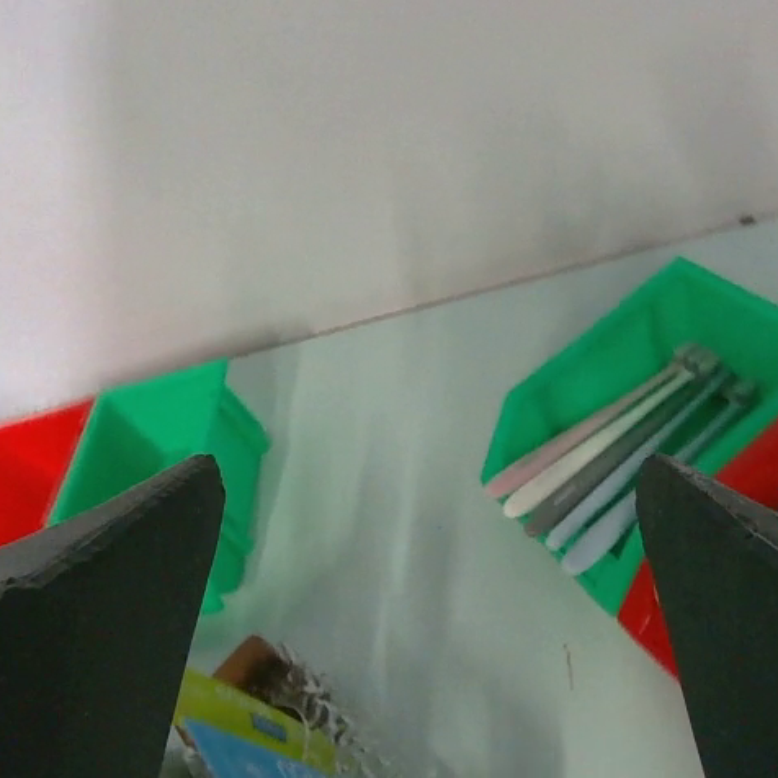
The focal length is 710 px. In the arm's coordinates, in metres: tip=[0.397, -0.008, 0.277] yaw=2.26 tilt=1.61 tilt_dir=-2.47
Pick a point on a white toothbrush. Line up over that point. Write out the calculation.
White toothbrush: at (700, 365)
Spot straight below the gripper: (652, 767)
Error right in the image ≈ 0.078 m
Error up in the image ≈ 0.217 m
Image right, in the arm's axes = (cos(yaw), sin(yaw)) = (cos(2.26), sin(2.26)) = (-0.636, 0.772)
Image up, in the arm's axes = (-sin(yaw), cos(yaw)) = (-0.772, -0.636)
Move = error right * image right + error up * image up = 0.078 * (-0.636, 0.772) + 0.217 * (-0.772, -0.636) = (-0.217, -0.078) m
New position = tip + move = (0.397, -0.008) + (-0.217, -0.078) = (0.180, -0.086) m
Length of the move = sqrt((-0.217)^2 + (-0.078)^2) = 0.231 m
Lined up before the move (within 0.02 m)? 0.231 >= 0.02, so no
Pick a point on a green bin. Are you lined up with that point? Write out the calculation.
Green bin: at (690, 308)
Spot straight below the gripper: (652, 767)
Error right in the image ≈ 0.081 m
Error up in the image ≈ 0.239 m
Image right, in the arm's axes = (cos(yaw), sin(yaw)) = (cos(2.26), sin(2.26)) = (-0.636, 0.772)
Image up, in the arm's axes = (-sin(yaw), cos(yaw)) = (-0.772, -0.636)
Move = error right * image right + error up * image up = 0.081 * (-0.636, 0.772) + 0.239 * (-0.772, -0.636) = (-0.236, -0.089) m
New position = tip + move = (0.397, -0.008) + (-0.236, -0.089) = (0.161, -0.097) m
Length of the move = sqrt((-0.236)^2 + (-0.089)^2) = 0.252 m
Lined up (within 0.02 m)? 0.252 >= 0.02, so no
